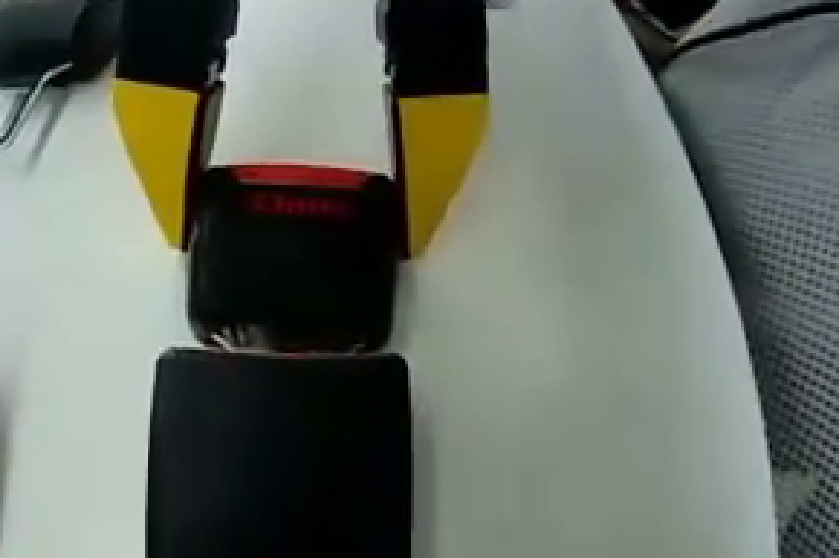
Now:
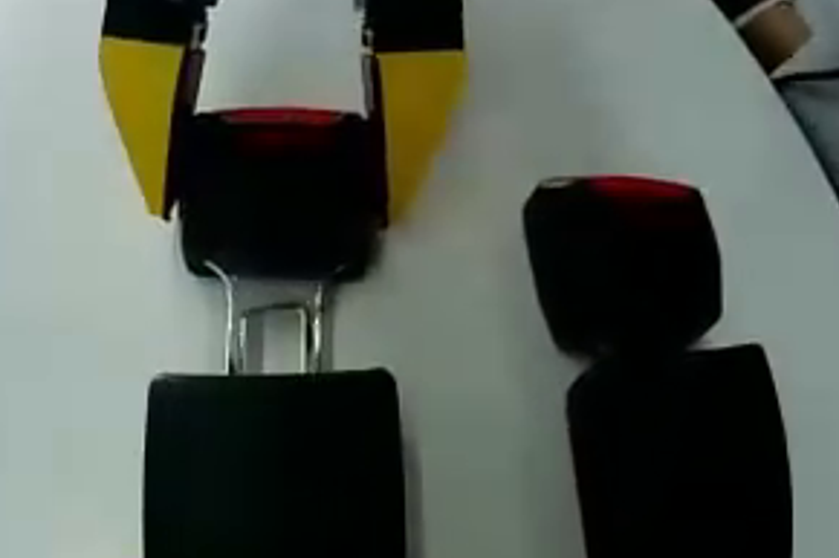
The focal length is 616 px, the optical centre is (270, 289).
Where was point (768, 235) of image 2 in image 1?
[559, 241]
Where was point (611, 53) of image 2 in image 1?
hidden
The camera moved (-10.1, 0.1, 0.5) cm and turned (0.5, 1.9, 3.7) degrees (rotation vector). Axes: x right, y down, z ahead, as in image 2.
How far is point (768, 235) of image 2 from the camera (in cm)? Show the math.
In image 1: (559, 241)
Lens distortion: too large to triangulate
Depth by eye: about 17.1 cm
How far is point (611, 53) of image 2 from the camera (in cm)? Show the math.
In image 1: hidden, so can't triangulate
Depth by eye: about 21.7 cm
